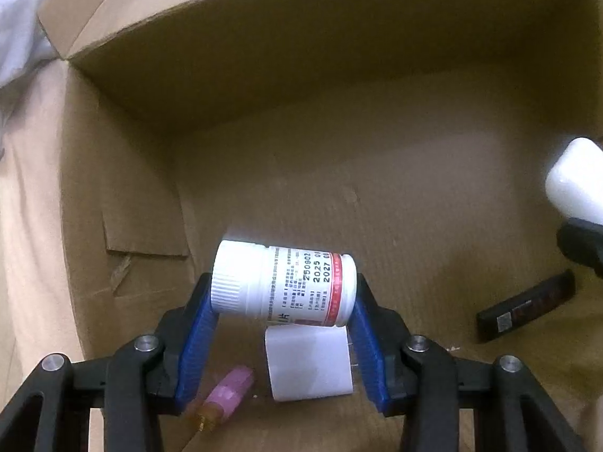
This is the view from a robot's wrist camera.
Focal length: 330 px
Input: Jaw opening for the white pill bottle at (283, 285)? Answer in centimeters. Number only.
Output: 2.5
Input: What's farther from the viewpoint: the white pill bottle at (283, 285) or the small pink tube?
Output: small pink tube
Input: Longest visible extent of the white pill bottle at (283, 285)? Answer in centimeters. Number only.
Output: 4.6
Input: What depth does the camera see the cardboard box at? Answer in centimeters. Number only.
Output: 16.1
